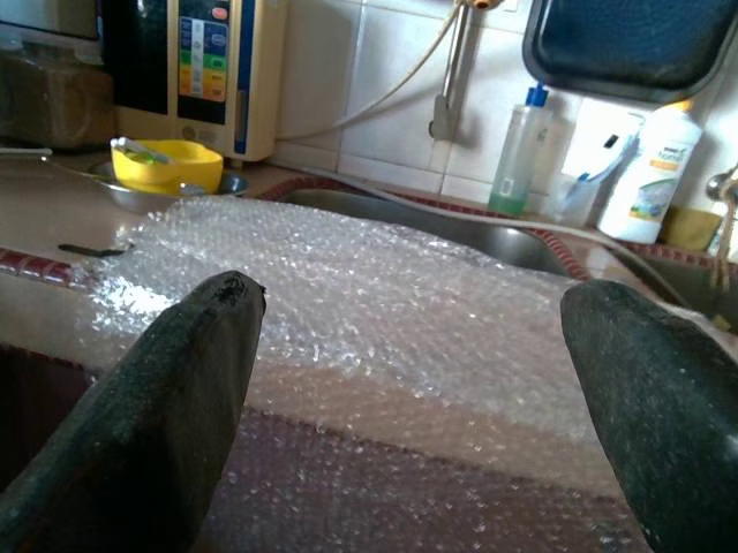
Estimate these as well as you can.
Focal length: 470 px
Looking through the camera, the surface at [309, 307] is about 314 mm away.
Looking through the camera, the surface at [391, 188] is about 807 mm away.
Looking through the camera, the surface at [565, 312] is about 102 mm away.
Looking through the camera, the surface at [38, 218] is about 413 mm away.
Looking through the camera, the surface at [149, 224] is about 376 mm away.
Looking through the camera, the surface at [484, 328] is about 318 mm away.
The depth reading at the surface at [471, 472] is 307 mm.
